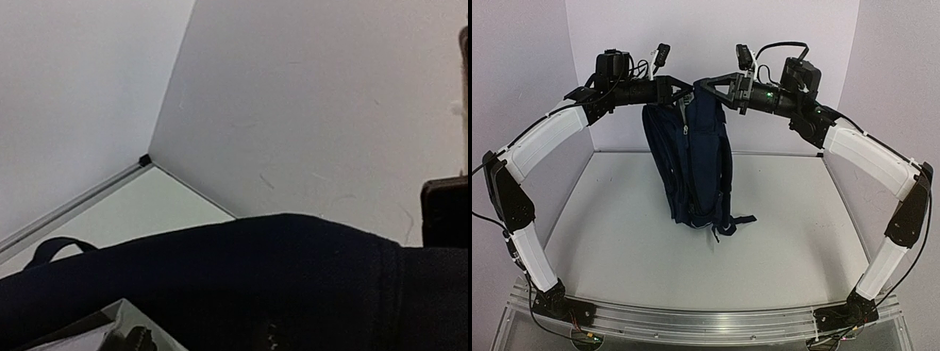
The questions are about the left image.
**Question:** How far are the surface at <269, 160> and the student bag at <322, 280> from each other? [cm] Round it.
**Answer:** It comes to 69 centimeters.

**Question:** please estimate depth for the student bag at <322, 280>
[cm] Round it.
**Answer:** It's roughly 10 centimeters from the lens.

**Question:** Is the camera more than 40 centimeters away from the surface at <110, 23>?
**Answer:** yes

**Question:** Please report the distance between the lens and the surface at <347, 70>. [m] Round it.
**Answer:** Approximately 0.64 meters.

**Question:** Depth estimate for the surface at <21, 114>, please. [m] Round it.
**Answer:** That's 0.47 meters.

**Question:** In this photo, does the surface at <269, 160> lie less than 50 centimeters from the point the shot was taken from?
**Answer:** no

